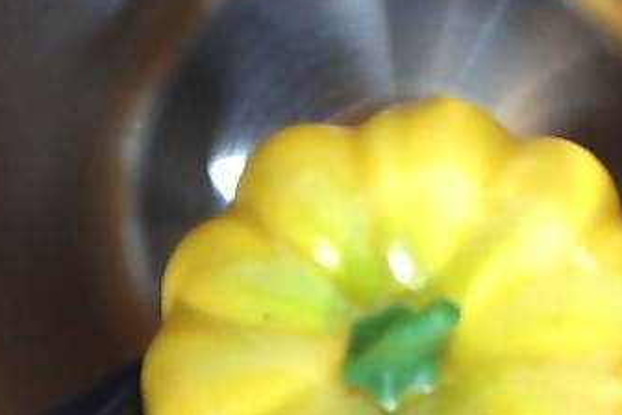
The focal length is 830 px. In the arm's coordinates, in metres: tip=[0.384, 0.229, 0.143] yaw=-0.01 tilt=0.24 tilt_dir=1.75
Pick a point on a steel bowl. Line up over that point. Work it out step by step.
Steel bowl: at (21, 112)
Where the gripper would land: (410, 385)
Offset right in the picture ≈ -0.067 m
Offset up in the picture ≈ 0.037 m
Picture right, in the arm's axes = (cos(yaw), sin(yaw)) = (cos(-0.01), sin(-0.01)) = (1.000, -0.010)
Picture up, in the arm's axes = (-sin(yaw), cos(yaw)) = (0.010, 1.000)
Move = offset right × picture right + offset up × picture up = -0.067 × (1.000, -0.010) + 0.037 × (0.010, 1.000) = (-0.067, 0.038) m
Goal = tip + move = (0.384, 0.229) + (-0.067, 0.038) = (0.317, 0.267) m
Distance to move = √((-0.067)² + 0.038²) = 0.077 m
Lined up before moving (within 0.02 m)? 0.077 ≥ 0.02, so no
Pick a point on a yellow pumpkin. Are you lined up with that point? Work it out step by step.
Yellow pumpkin: at (408, 375)
Where the gripper would land: (410, 385)
Offset right in the picture ≈ 0.001 m
Offset up in the picture ≈ 0.010 m
Picture right, in the arm's axes = (cos(yaw), sin(yaw)) = (cos(-0.01), sin(-0.01)) = (1.000, -0.010)
Picture up, in the arm's axes = (-sin(yaw), cos(yaw)) = (0.010, 1.000)
Move = offset right × picture right + offset up × picture up = 0.001 × (1.000, -0.010) + 0.010 × (0.010, 1.000) = (0.001, 0.010) m
Goal = tip + move = (0.384, 0.229) + (0.001, 0.010) = (0.385, 0.239) m
Distance to move = √(0.001² + 0.010²) = 0.010 m
Lined up (within 0.02 m)? 0.010 < 0.02, so yes
